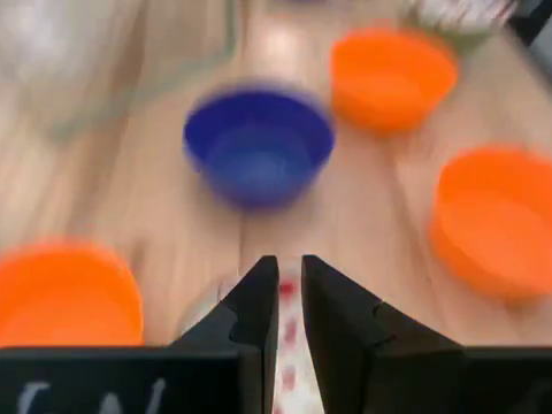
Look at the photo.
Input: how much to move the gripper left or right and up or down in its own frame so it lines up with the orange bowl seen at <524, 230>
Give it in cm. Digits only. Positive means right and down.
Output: [20, 6]
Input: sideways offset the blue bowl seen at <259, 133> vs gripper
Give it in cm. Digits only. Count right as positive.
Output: -1
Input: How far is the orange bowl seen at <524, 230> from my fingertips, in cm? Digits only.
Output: 26
